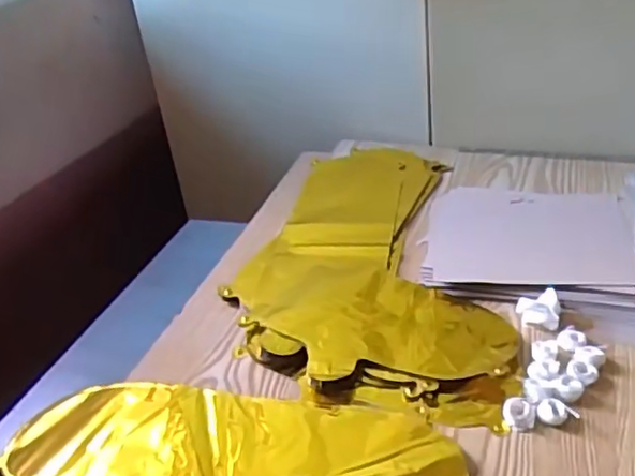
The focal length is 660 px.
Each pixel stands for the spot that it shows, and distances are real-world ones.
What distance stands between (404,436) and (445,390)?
68 millimetres

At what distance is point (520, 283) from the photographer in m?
0.640

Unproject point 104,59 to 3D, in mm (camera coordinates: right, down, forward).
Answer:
(-420, -352, 1297)

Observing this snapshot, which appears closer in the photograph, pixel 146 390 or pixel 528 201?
pixel 146 390

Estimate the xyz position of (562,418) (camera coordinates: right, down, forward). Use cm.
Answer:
(18.2, 13.4, 49.7)

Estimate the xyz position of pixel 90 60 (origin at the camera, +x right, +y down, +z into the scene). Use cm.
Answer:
(-43.8, -34.3, 127.0)

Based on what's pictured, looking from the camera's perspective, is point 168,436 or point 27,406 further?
point 27,406

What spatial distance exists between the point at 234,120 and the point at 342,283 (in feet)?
2.217

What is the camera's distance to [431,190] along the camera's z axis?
2.727 feet

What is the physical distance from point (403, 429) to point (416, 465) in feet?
0.122

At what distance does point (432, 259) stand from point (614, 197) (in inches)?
8.95

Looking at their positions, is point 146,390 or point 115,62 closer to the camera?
point 146,390

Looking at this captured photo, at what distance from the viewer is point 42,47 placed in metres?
1.161

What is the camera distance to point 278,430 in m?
0.519

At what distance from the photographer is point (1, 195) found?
45.97 inches

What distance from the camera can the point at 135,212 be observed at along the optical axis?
59.87 inches

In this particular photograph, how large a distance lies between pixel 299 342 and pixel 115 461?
18.2 centimetres

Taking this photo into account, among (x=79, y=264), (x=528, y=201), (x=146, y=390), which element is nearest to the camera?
(x=146, y=390)

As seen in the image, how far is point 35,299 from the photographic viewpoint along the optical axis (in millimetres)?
1299

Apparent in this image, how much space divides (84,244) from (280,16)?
633 mm

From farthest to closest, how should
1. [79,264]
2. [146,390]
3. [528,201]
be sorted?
[79,264] > [528,201] > [146,390]

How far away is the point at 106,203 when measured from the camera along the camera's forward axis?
56.68 inches

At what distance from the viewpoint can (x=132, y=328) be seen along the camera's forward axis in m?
0.742
